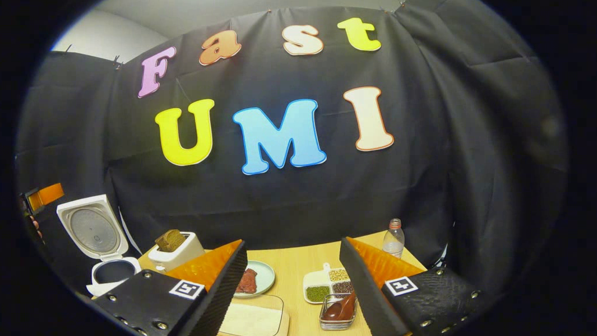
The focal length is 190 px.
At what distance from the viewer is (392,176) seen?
756 mm

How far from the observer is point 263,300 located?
1.308 feet

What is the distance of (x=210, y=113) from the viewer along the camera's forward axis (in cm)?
72.2

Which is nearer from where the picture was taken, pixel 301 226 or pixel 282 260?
pixel 282 260

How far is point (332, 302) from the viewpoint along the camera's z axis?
346 millimetres

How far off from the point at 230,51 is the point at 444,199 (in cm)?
133.6

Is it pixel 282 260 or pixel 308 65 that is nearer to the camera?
pixel 282 260

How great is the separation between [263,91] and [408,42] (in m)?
0.907

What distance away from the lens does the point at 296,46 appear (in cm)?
73.9

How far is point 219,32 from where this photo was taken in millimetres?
688

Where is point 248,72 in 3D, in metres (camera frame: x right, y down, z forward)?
(-0.225, -0.491, 0.723)

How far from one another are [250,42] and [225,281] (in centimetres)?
102.7

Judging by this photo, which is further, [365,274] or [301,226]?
[301,226]

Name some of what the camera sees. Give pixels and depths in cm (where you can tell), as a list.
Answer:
- wood table (295, 275): 51.4 cm
- wooden spoon (340, 309)

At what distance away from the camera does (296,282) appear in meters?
0.481

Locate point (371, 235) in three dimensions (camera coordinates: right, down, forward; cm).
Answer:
(30.4, 31.9, 68.7)

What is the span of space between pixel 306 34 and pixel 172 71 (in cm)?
73.6

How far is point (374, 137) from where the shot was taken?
752 millimetres
